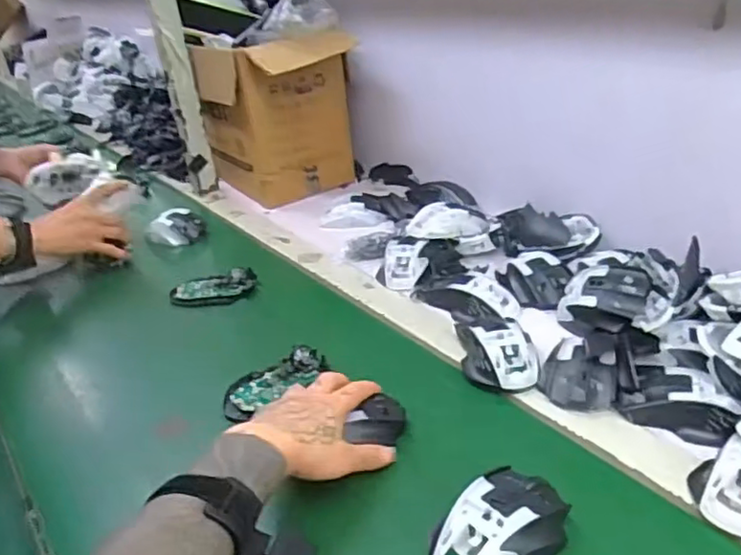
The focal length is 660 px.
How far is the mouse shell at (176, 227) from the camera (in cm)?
106.1
